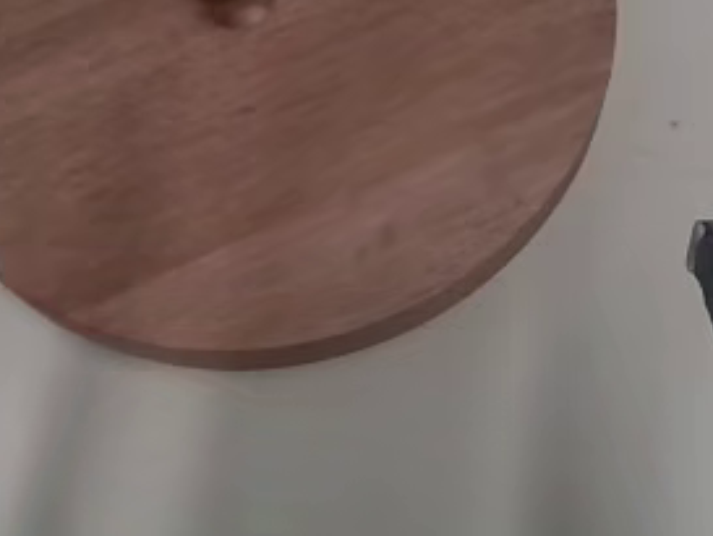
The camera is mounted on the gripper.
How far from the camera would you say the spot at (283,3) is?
0.199 m
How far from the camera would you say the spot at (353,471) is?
0.173 m
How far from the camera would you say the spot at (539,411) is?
0.174 m
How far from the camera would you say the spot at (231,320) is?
0.176 m
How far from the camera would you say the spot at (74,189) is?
0.188 m
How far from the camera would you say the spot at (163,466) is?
0.176 m
